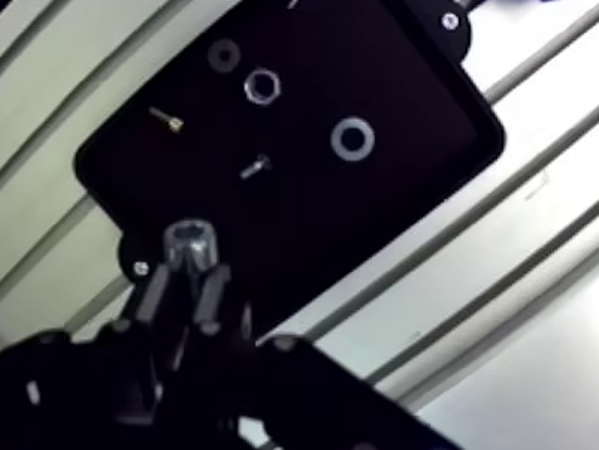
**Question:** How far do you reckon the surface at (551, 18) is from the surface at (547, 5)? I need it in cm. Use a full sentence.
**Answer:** The distance of the surface at (551, 18) from the surface at (547, 5) is about 0.8 centimetres.

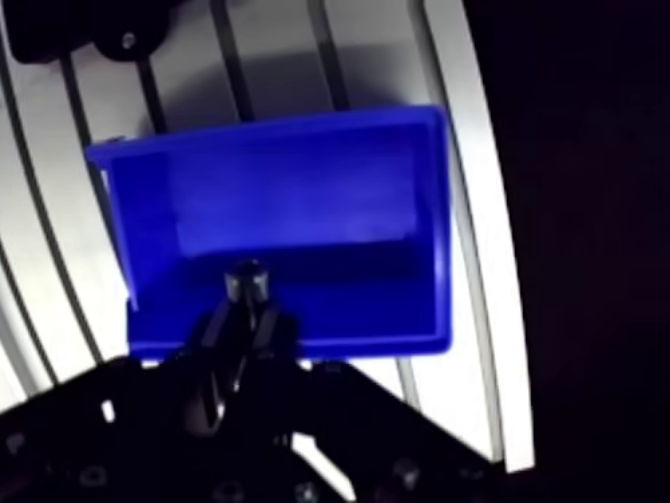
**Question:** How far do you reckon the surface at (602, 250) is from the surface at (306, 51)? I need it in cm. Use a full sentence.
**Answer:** The distance of the surface at (602, 250) from the surface at (306, 51) is about 114.1 centimetres.

